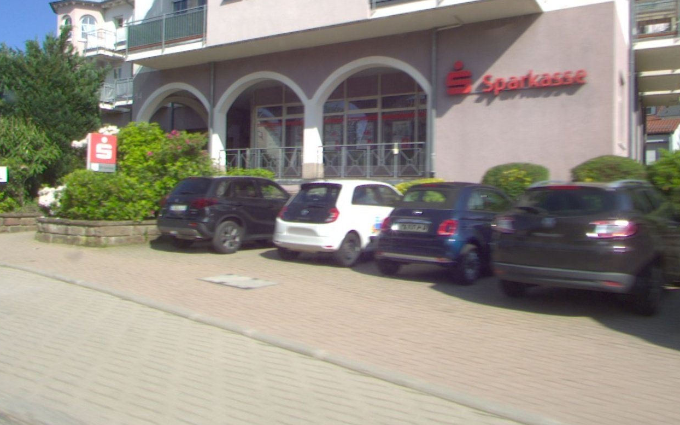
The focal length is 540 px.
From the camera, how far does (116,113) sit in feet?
99.6

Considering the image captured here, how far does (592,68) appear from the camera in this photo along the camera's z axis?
12020mm

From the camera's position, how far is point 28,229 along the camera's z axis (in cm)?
1596

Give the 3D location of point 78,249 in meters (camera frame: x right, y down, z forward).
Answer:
(-5.72, 0.76, 11.84)

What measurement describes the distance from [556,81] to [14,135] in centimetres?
1638

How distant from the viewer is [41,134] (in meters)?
18.2

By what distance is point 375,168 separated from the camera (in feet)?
56.8

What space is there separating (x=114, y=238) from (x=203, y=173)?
277 cm

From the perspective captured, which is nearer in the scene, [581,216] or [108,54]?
[581,216]

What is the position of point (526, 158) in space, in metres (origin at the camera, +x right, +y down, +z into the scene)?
(4.50, -1.26, 12.83)

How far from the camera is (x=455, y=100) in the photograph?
1372cm

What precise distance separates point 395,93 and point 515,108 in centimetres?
498

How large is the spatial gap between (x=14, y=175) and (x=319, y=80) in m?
9.47

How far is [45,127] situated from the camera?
18825 mm

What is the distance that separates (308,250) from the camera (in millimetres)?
9736

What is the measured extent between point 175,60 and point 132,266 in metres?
10.3

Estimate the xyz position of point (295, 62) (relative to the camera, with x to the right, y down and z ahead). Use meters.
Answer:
(-1.36, -4.45, 16.32)

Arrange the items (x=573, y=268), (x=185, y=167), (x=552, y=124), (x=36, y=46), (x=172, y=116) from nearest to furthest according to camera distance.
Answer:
(x=573, y=268), (x=552, y=124), (x=185, y=167), (x=36, y=46), (x=172, y=116)

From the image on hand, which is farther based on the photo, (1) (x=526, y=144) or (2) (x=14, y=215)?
(2) (x=14, y=215)

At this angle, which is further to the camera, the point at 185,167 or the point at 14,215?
the point at 14,215

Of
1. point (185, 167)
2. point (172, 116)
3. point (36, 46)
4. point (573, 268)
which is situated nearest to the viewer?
point (573, 268)

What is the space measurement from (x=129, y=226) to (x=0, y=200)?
22.7ft

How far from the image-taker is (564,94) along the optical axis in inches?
487
